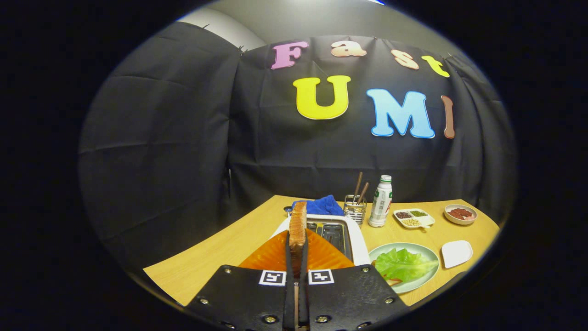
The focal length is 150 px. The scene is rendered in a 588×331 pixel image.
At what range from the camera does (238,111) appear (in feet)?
2.834

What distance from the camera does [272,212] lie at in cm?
60.4

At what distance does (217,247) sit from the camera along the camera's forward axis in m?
0.327

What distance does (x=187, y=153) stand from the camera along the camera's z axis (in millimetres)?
642

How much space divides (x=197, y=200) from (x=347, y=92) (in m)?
1.081

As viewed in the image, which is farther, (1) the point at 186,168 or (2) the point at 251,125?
(2) the point at 251,125

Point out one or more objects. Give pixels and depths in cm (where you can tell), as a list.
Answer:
- toaster [353, 232]: 18.3 cm
- green plate [427, 251]
- divided dish [426, 221]
- bread slice [297, 225]: 13.4 cm

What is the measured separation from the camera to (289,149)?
79.7 cm

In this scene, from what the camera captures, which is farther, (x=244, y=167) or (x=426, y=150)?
(x=244, y=167)

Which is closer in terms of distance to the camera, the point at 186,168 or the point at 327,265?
the point at 327,265

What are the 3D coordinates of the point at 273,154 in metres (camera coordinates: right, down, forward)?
(-0.142, -0.111, 0.830)

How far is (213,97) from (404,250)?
46.94 inches

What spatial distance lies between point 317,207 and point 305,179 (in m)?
0.301

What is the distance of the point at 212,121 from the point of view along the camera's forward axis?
0.764 meters

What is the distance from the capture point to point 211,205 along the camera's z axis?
816 millimetres

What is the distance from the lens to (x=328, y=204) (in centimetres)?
52.5

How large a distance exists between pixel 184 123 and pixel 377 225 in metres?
1.033

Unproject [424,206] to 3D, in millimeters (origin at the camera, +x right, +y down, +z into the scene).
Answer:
(644, 203, 548)
